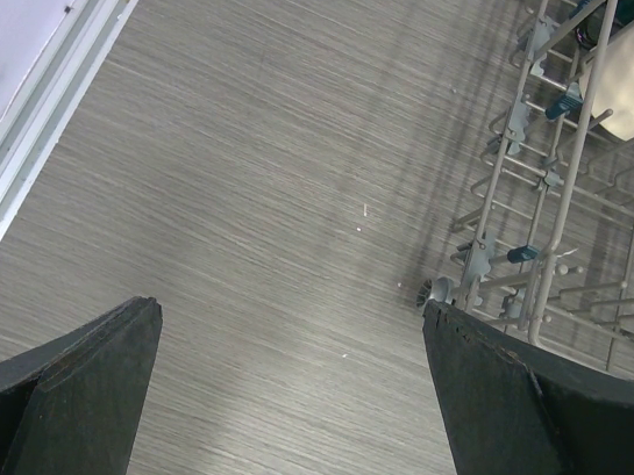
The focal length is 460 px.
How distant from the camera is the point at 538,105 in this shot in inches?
16.65

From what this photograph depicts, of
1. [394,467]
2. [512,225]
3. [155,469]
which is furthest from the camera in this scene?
[512,225]

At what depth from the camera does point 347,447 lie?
1.101 ft

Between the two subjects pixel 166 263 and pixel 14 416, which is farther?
pixel 166 263

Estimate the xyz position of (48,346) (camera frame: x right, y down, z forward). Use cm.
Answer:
(-6.0, 2.4, 9.8)

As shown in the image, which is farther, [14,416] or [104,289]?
[104,289]

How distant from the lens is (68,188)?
335 millimetres

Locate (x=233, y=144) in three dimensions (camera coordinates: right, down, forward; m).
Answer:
(-0.067, -0.074, 0.367)

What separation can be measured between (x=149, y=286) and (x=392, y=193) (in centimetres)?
20.7

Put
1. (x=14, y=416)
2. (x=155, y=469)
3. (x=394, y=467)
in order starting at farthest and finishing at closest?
(x=394, y=467) → (x=155, y=469) → (x=14, y=416)

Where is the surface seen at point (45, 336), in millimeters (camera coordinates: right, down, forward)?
(-192, 70, 312)

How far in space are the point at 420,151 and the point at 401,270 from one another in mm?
105

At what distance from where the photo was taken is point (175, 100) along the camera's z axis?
1.197ft

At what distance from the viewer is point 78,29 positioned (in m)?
0.37

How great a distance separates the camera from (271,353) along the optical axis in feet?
1.11

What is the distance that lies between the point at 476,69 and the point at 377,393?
302 millimetres

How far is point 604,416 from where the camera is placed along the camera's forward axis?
62 mm

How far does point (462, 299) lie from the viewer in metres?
0.31

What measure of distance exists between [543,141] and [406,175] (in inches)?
5.55

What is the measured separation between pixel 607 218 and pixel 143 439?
1.398 feet

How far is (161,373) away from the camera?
32.1cm

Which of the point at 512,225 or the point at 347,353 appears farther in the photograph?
the point at 512,225

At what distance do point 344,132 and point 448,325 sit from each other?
0.29m
